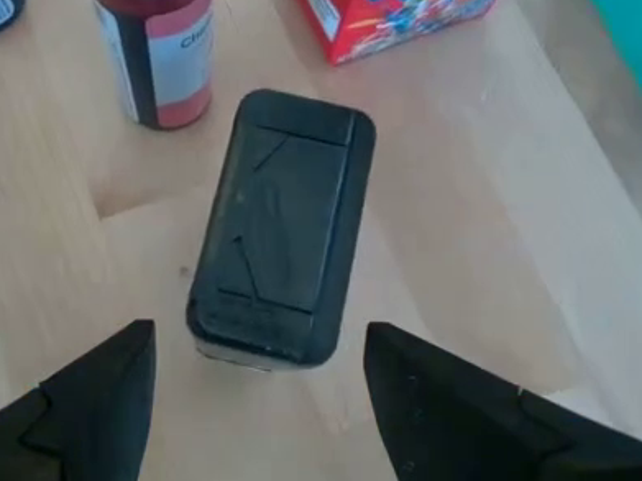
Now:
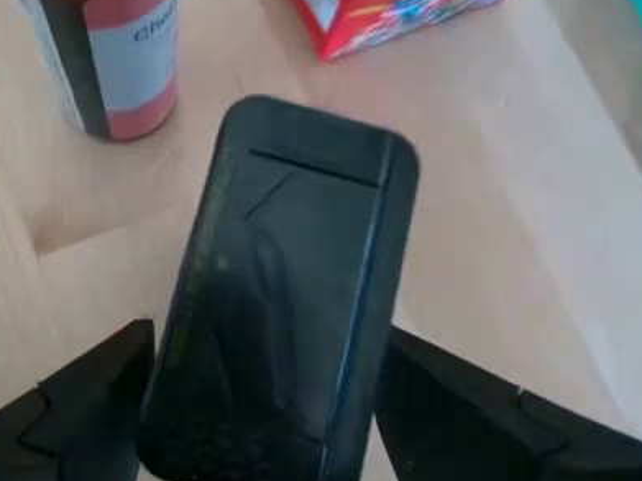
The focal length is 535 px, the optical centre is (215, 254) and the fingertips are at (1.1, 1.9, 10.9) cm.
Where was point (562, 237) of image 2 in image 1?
[535, 211]
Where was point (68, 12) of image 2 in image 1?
[133, 25]
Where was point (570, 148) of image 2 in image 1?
[543, 136]
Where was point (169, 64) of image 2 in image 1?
[205, 68]
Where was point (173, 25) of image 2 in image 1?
[208, 36]
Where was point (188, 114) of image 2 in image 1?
[218, 111]
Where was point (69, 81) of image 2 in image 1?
[130, 80]
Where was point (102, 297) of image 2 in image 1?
[151, 252]
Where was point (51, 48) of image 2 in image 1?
[119, 53]
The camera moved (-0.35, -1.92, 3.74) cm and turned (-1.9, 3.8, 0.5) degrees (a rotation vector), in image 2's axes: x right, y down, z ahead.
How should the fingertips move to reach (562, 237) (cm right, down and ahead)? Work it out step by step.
In image 1: (535, 211)
Lens distortion: small
Corrected for the turn = (535, 211) rotated by (1.9, -3.8, -0.5) degrees = (489, 192)
Disparity in x = 489 - 562 = -73 px
Pixels from centre = 489 - 215 = 274 px
Depth = (focal length * move right - pixels from centre * move ahead) / disparity = (535 * (-0.35) - 274 * 3.74) / (-73) = (-187.25 - 1024.76) / (-73) = -1212.01 / (-73) = 16.6 cm
Right of the camera = (x - centre x) * depth / focal length = (562 - 215) * 16.6 / 535 = 10.8 cm
Down from the camera = (y - centre y) * depth / focal length = (237 - 254) * 16.6 / 535 = -0.5 cm
From the fingertips = (right, down, depth) - fingertips = (10.8, -0.5, 16.6) - (1.1, 1.9, 10.9) = (9.7, -2.4, 5.7) cm
Between the fingers? no
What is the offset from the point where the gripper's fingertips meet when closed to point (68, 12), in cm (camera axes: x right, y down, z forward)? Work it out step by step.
In image 1: (133, 25)
Lens distortion: small
Corrected for the turn = (133, 25) rotated by (1.9, -3.8, -0.5) degrees = (93, 2)
Disparity in x = 93 - 68 = 25 px
Pixels from centre = 93 - 215 = -122 px
Depth = (focal length * move right - pixels from centre * move ahead) / disparity = (535 * (-0.35) - (-122) * 3.74) / 25 = (-187.25 - (-456.28)) / 25 = 269.03 / 25 = 10.8 cm
Right of the camera = (x - centre x) * depth / focal length = (68 - 215) * 10.8 / 535 = -3.0 cm
Down from the camera = (y - centre y) * depth / focal length = (12 - 254) * 10.8 / 535 = -4.9 cm
From the fingertips = (right, down, depth) - fingertips = (-3.0, -4.9, 10.8) - (1.1, 1.9, 10.9) = (-4.1, -6.8, -0.1) cm
Between the fingers? no
